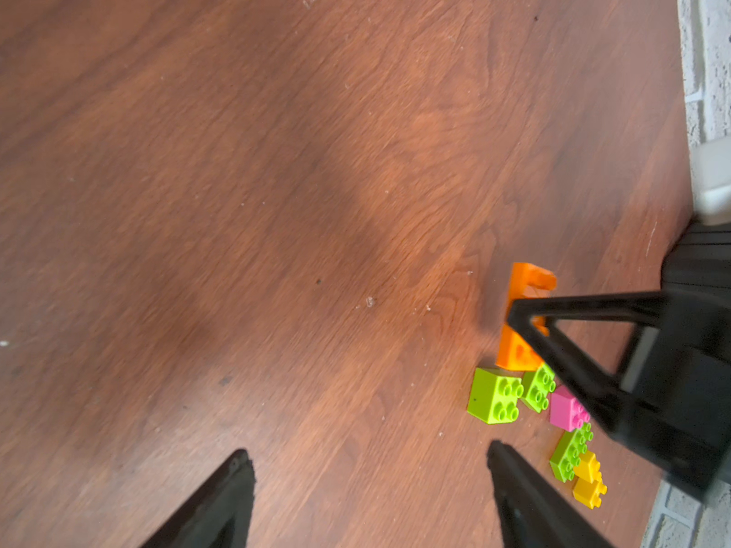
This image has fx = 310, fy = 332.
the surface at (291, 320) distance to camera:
146 mm
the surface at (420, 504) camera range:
204 mm
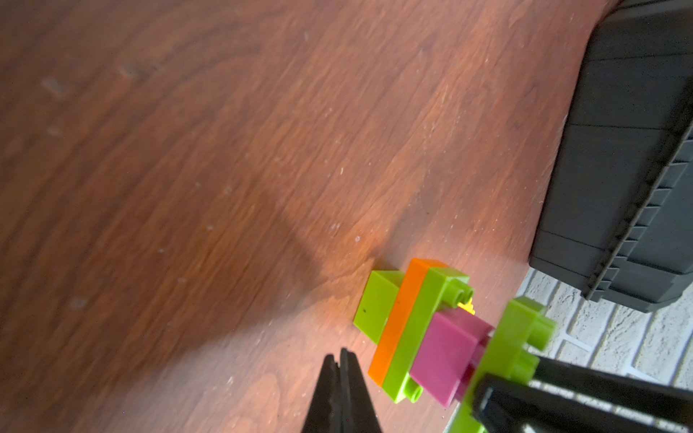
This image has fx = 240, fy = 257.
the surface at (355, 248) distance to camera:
120 mm
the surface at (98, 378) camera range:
66 mm
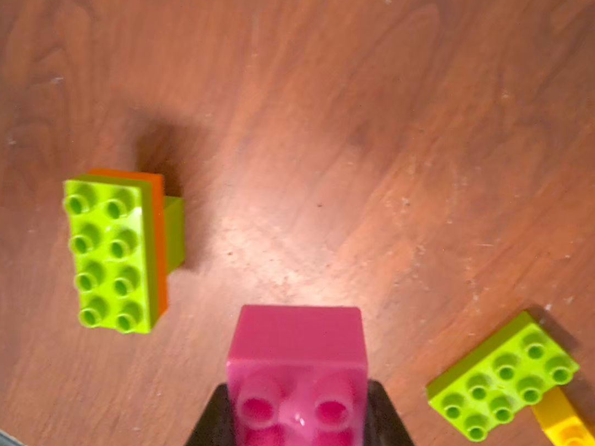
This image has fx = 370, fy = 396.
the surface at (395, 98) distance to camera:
153 mm
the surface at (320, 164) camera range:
167 mm
